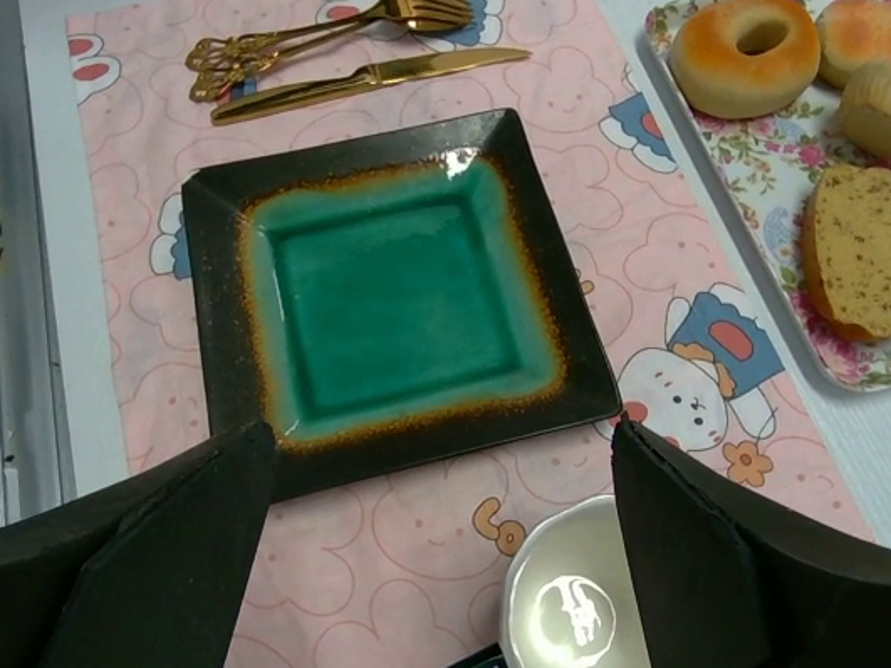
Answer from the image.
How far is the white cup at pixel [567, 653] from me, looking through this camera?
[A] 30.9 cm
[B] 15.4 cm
[A] 30.9 cm

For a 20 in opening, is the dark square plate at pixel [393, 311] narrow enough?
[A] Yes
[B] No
[A] Yes

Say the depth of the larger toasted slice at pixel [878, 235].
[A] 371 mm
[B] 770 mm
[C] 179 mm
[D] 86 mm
[A] 371 mm

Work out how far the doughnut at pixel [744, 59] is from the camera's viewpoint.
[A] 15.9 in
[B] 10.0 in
[A] 15.9 in

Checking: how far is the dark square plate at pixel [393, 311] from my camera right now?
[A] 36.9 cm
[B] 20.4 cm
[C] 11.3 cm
[A] 36.9 cm

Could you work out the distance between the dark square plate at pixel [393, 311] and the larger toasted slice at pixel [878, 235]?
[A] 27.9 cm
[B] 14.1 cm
[A] 27.9 cm

